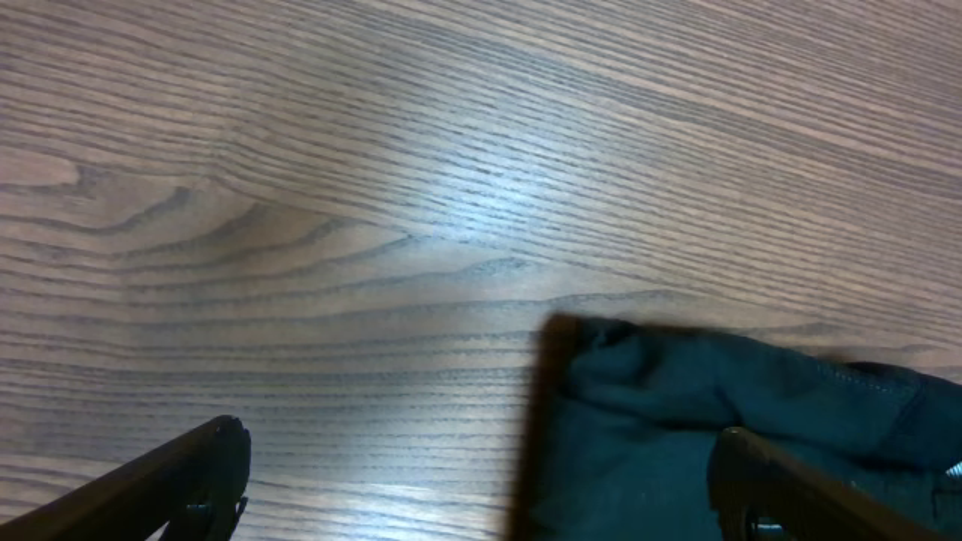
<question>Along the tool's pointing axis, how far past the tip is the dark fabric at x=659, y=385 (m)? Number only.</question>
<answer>0.111</answer>
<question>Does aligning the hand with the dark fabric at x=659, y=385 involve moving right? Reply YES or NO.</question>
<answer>YES</answer>
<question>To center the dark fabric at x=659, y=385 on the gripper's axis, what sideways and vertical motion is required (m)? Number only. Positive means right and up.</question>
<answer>0.083, -0.076</answer>
